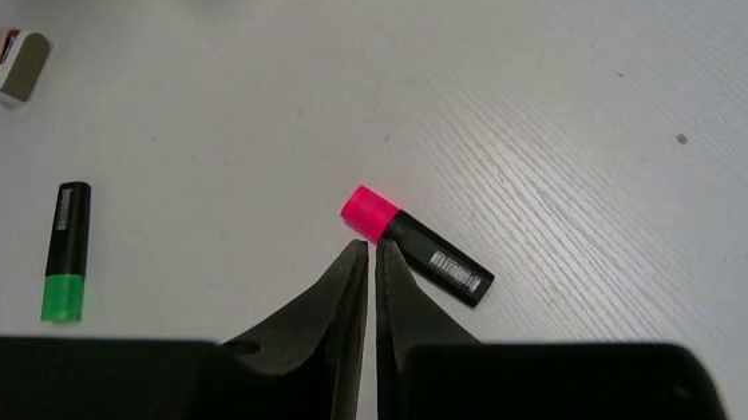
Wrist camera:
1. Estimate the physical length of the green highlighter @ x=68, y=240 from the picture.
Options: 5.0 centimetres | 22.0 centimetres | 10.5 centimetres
10.5 centimetres
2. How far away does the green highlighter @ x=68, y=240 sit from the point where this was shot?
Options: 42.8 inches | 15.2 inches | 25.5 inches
15.2 inches
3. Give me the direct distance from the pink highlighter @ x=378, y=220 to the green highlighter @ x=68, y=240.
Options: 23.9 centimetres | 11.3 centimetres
23.9 centimetres
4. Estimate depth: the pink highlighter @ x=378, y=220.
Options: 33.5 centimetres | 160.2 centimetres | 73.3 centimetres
33.5 centimetres
